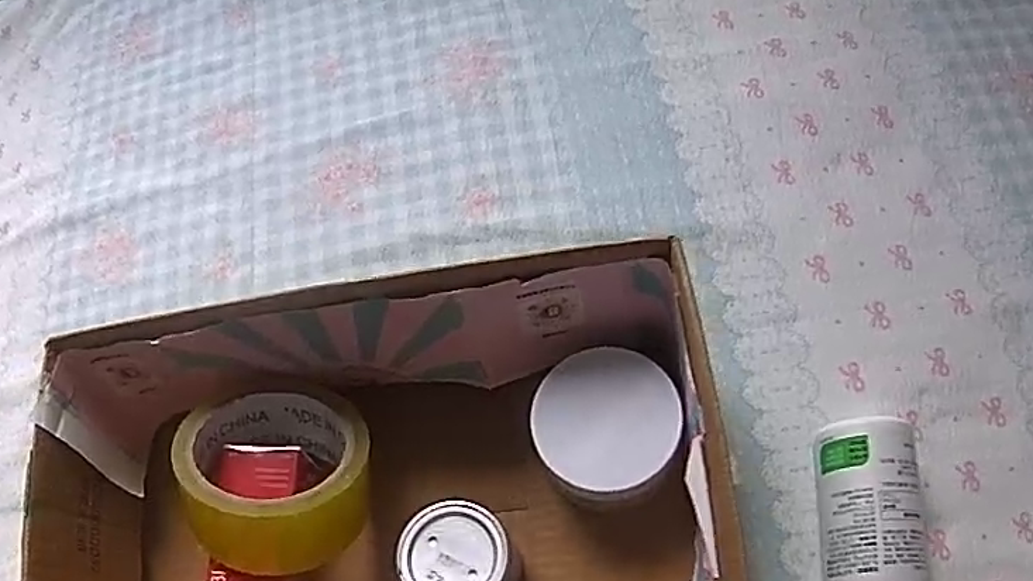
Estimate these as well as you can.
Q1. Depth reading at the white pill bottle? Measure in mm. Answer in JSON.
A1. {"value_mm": 347}

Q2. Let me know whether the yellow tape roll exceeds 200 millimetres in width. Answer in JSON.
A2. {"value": false}

